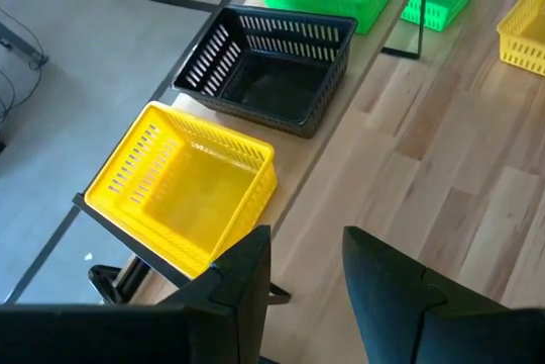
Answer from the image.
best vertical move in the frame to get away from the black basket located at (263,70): down
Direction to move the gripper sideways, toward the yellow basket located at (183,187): left.
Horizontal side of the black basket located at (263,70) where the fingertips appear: right
